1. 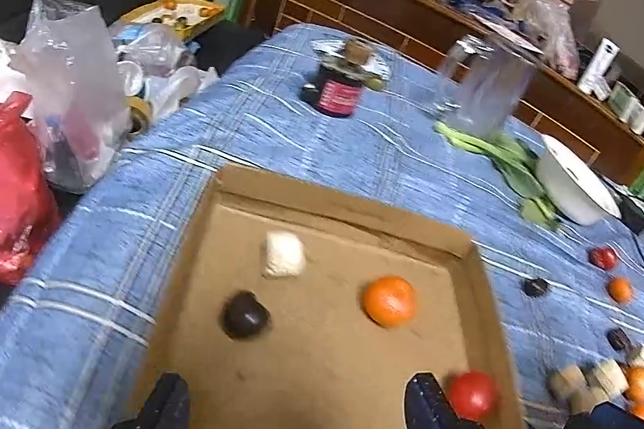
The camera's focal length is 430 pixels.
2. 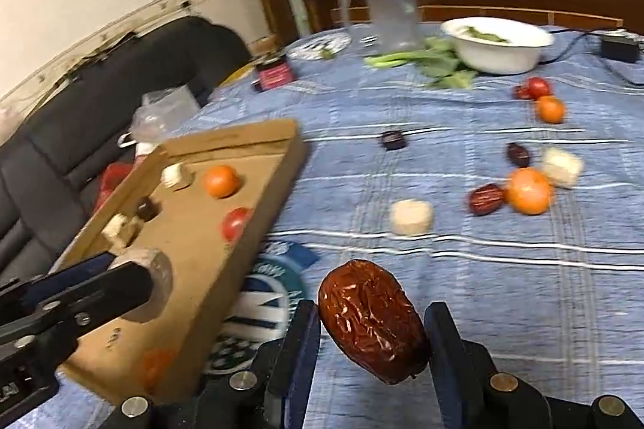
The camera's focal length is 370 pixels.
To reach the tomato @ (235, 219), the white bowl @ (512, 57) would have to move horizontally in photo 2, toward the left.
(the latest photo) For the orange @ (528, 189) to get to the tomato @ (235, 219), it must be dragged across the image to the left.
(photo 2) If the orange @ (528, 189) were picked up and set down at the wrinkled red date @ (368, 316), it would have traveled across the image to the left.
